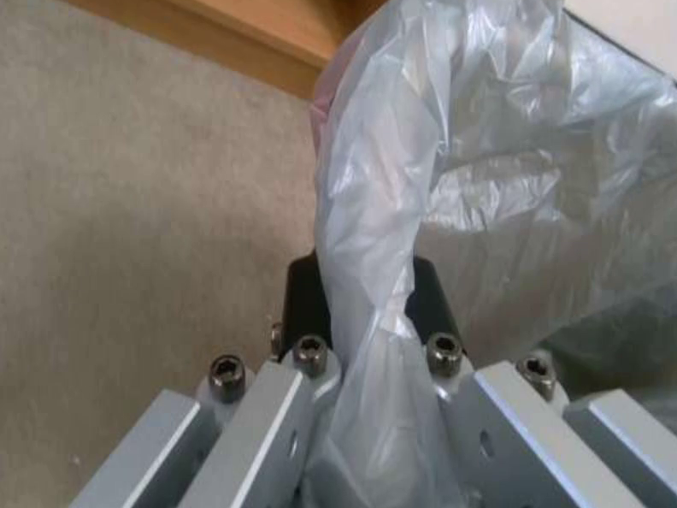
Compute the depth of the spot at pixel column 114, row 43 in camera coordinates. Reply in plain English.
Relative to the camera, the spot at pixel column 114, row 43 sits at a depth of 40.7 centimetres.

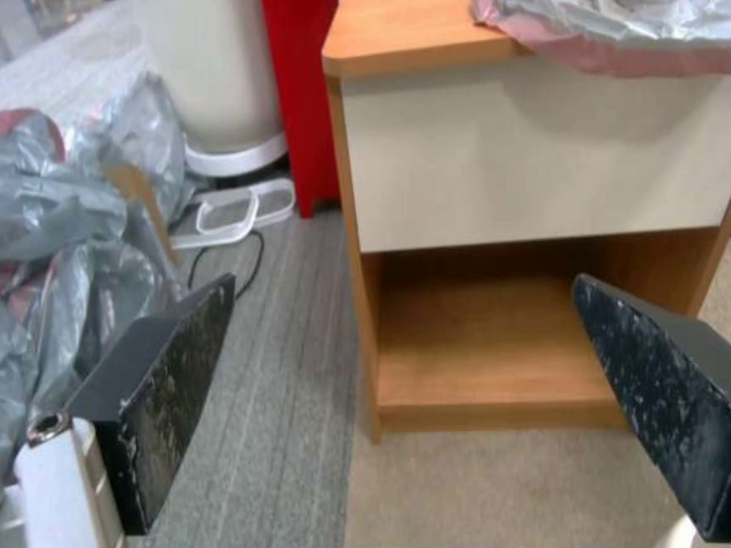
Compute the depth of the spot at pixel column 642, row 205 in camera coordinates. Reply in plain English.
Relative to the camera, the spot at pixel column 642, row 205 sits at a depth of 39.5 centimetres.

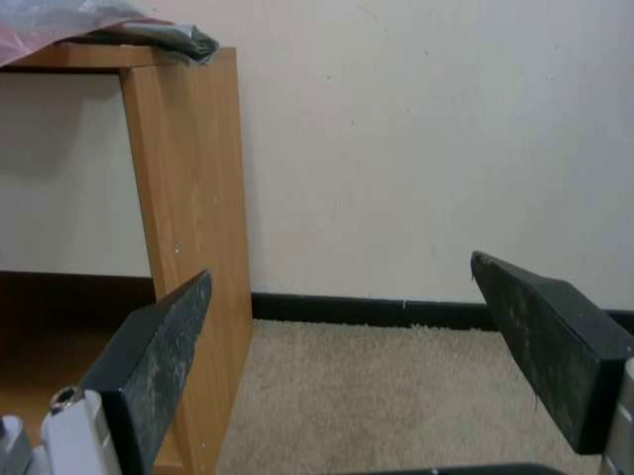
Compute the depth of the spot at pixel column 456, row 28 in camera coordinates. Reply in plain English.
Relative to the camera, the spot at pixel column 456, row 28 sits at a depth of 58.3 centimetres.

